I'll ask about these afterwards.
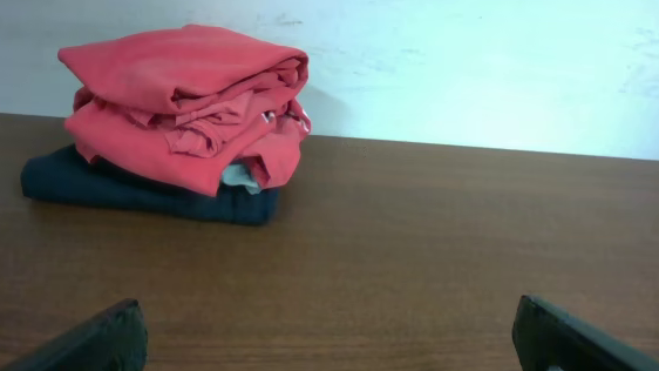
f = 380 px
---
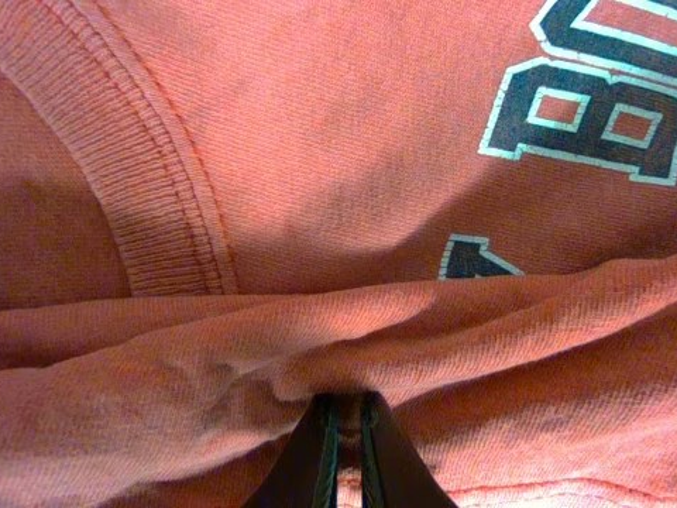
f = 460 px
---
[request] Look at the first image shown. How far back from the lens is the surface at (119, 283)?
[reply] 322 mm
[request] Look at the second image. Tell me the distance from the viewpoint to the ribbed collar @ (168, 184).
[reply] 87 mm
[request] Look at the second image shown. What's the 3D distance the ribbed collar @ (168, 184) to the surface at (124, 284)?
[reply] 22 mm
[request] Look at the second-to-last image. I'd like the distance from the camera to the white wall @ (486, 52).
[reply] 565 mm
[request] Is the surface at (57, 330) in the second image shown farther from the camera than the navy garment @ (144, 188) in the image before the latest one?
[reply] no
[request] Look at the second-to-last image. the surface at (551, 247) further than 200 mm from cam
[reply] yes
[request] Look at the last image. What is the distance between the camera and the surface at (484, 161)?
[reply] 93 mm
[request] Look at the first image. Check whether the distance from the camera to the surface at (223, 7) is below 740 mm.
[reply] yes
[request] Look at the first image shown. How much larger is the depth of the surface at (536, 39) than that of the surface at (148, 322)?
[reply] 265 mm
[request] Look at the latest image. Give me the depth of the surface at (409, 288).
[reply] 89 mm
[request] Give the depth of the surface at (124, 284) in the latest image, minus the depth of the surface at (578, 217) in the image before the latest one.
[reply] -385 mm
